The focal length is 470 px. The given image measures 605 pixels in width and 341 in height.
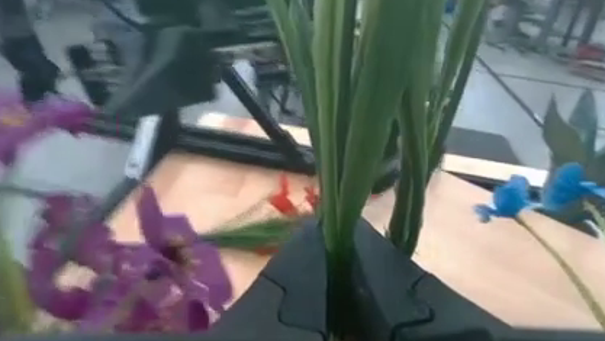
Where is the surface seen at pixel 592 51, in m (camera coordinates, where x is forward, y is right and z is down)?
(4.486, 2.690, -1.107)

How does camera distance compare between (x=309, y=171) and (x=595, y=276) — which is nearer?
(x=595, y=276)

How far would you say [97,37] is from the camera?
1.155ft

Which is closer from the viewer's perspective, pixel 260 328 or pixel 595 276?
pixel 260 328

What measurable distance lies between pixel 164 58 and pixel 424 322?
0.29m

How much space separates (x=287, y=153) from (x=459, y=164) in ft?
1.03

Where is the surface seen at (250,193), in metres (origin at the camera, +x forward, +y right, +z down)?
(0.682, -0.077, 0.033)

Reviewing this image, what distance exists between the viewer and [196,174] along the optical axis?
713 millimetres

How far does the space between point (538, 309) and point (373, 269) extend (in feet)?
0.99

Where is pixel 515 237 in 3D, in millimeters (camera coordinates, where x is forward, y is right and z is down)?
(407, 179, 56)

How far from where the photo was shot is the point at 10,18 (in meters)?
0.66

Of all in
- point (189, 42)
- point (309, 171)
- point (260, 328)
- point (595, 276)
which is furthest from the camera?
point (309, 171)

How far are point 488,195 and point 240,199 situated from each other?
0.34 m

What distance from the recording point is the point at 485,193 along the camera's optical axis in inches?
18.50

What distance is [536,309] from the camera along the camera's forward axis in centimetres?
32.8

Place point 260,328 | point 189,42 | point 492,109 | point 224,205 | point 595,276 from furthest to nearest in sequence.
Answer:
point 492,109 > point 224,205 > point 595,276 > point 189,42 > point 260,328

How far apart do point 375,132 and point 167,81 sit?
0.810ft

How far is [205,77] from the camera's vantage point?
1.085ft

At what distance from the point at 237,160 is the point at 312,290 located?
0.70 m

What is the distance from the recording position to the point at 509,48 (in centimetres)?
479.5

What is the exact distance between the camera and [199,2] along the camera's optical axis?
33.7cm

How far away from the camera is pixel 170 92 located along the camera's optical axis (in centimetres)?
31.1

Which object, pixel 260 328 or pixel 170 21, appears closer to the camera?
pixel 260 328
